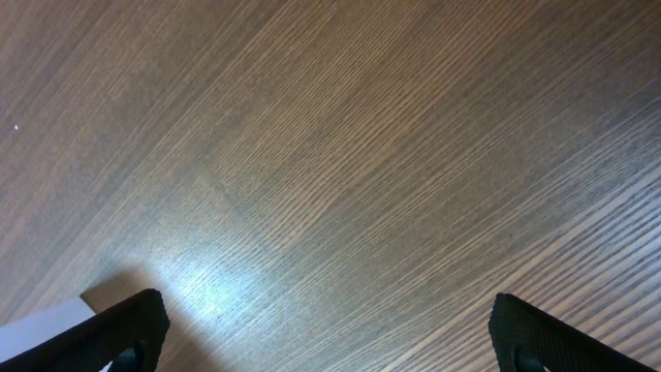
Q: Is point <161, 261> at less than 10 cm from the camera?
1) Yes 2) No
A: 2) No
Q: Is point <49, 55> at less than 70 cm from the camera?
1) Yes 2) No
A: 1) Yes
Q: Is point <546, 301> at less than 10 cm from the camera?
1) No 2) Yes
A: 1) No
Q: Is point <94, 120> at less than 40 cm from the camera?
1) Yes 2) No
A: 1) Yes
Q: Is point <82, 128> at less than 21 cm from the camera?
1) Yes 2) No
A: 2) No
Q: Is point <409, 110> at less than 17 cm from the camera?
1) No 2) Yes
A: 1) No
